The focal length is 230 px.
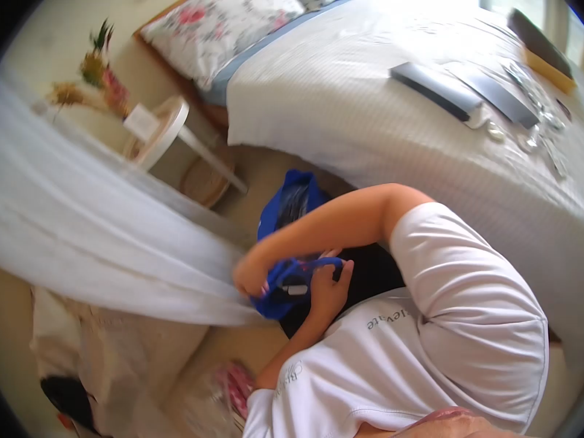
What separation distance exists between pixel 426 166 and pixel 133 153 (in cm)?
99.7

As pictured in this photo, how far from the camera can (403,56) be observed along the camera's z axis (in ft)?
1.292

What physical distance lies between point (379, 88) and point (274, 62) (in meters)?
0.348

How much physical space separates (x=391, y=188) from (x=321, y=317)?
0.245m

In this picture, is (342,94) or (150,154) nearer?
(342,94)

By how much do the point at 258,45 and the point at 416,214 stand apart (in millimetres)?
908

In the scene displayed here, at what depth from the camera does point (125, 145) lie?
32.08 inches

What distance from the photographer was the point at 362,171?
0.469 m

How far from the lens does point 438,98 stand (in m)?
0.302

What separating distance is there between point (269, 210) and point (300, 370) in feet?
1.453

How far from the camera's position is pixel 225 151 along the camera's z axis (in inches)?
42.52

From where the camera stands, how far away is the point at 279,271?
1.571 feet

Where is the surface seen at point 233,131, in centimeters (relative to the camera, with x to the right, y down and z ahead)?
(-20.3, -30.2, 71.7)

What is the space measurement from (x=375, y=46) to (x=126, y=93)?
821 mm

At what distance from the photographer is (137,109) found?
60.4 cm

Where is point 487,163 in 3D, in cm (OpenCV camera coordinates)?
(30.9, -9.3, 24.8)

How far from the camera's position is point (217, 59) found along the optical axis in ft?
2.181

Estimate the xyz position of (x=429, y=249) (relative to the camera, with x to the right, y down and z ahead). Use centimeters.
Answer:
(14.0, 3.0, 19.7)

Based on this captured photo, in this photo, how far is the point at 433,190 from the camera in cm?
34.7
